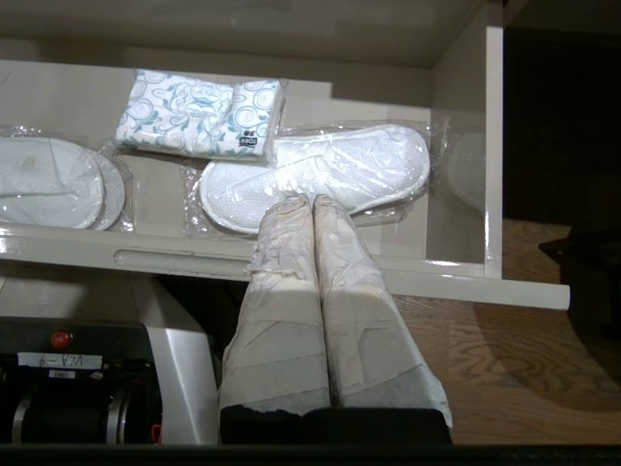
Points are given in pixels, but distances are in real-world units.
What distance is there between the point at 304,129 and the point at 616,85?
3.017 feet

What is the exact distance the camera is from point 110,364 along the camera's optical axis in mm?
611

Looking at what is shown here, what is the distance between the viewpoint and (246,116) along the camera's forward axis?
473 millimetres

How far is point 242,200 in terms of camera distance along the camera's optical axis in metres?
0.486

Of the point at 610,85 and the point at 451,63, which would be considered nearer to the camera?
the point at 451,63

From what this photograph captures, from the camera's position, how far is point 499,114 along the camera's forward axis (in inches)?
15.78

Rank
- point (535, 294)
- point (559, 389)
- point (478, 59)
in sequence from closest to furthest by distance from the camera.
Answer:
point (535, 294), point (478, 59), point (559, 389)

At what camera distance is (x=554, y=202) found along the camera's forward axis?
98.2 centimetres

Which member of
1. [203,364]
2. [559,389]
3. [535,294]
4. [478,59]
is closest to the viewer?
[535,294]

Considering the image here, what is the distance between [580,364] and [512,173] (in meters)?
0.432

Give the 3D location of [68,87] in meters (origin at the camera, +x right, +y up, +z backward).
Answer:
(-0.319, 0.193, -0.523)

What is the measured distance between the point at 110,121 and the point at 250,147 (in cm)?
20.3

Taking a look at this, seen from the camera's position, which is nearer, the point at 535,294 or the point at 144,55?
the point at 535,294

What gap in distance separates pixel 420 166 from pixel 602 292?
71.5 centimetres

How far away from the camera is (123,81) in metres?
0.530

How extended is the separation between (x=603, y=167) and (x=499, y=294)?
92.5 centimetres

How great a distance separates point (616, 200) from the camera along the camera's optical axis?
39.23 inches

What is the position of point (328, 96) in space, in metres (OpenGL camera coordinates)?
(0.023, 0.178, -0.549)

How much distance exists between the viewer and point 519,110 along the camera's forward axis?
101.3 cm

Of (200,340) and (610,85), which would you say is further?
(610,85)

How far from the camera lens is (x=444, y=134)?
1.598ft

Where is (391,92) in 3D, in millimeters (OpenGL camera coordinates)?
(104, 184, -556)

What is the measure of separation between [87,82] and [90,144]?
0.288 feet
